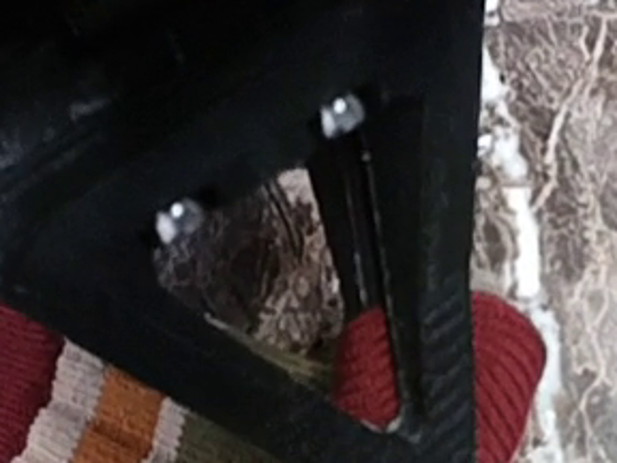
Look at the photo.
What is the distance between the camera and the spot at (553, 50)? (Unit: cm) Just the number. 16.1
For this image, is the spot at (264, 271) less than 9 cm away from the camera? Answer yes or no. No
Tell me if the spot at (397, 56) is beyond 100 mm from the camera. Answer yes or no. No
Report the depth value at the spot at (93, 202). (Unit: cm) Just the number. 6.4
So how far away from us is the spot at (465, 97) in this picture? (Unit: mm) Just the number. 83
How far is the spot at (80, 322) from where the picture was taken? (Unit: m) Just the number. 0.069
